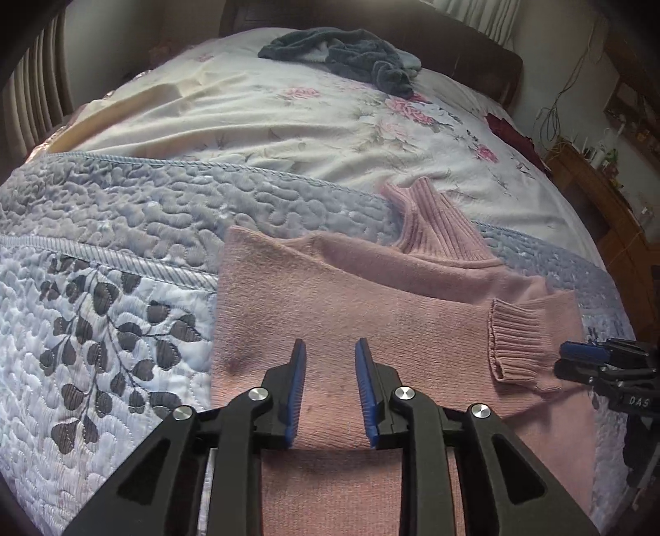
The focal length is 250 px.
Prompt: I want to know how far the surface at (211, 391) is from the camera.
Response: around 13.8 cm

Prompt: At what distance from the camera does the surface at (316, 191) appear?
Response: around 28.2 cm

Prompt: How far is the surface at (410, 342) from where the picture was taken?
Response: around 19.6 cm

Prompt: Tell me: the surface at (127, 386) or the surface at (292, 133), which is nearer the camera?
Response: the surface at (127, 386)

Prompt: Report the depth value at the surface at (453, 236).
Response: around 29.2 cm

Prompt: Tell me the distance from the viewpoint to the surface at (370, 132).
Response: around 42.1 cm

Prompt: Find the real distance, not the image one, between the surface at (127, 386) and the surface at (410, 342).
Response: around 22.1 cm

